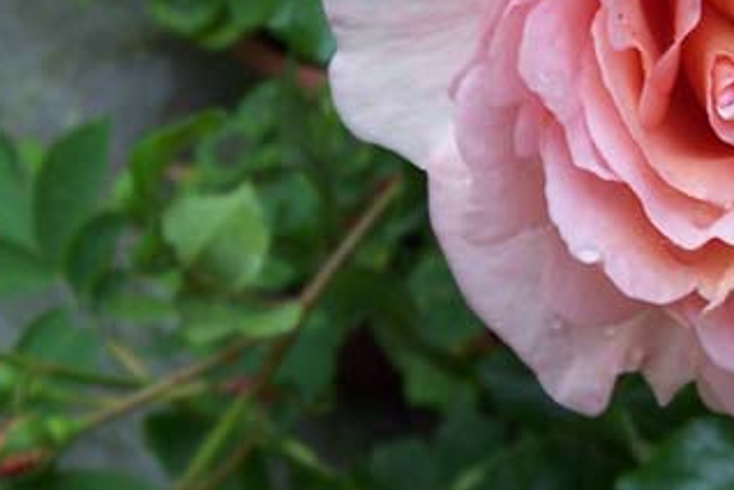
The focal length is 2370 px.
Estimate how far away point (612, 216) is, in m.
0.255
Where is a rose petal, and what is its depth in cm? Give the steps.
Position in the image: (518, 283)
Edge pixels: (430, 167), (665, 391)
Size in pixels = √((665 - 430)² + (391 - 167)²) = 325 px
Physical size ≈ 3.7 cm
Distance = focal length × physical size / size in pixels = 2370 × 3.7 / 325 = 27.0 cm
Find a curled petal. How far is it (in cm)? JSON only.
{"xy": [400, 17], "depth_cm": 26.6}
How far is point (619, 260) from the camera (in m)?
0.253
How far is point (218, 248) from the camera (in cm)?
38.5
